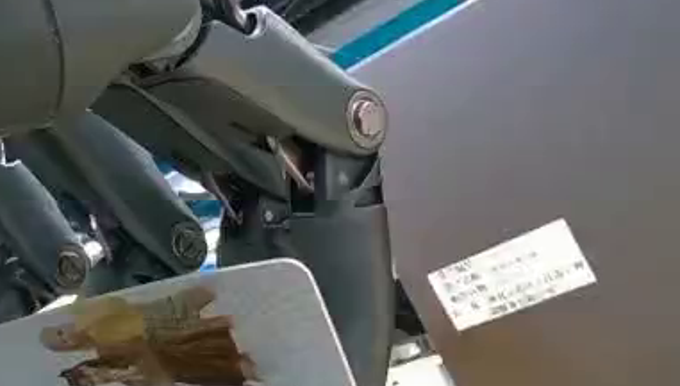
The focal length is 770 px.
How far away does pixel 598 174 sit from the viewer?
11.98 inches

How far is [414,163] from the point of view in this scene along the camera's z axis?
0.330 metres

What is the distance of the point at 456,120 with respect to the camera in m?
0.316

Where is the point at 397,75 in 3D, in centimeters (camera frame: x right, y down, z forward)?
(2.3, -4.7, 31.9)

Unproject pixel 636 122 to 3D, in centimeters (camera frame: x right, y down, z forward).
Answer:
(11.0, -2.6, 29.3)

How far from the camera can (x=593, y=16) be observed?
11.25 inches

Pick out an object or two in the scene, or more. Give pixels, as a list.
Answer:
- card (177, 349)

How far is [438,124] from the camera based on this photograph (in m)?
0.320

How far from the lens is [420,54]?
0.313 metres

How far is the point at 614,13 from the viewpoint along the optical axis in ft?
0.929

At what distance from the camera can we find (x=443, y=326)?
354 millimetres
